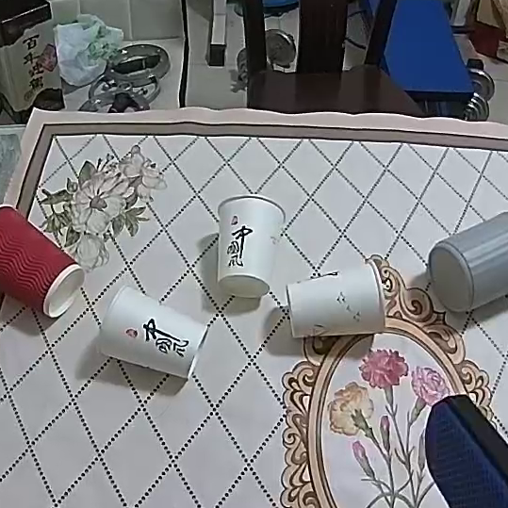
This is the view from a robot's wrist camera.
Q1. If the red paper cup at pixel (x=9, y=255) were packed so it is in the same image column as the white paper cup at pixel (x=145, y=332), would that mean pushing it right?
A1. yes

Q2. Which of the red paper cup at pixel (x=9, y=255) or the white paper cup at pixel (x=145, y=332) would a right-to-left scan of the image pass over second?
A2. the red paper cup

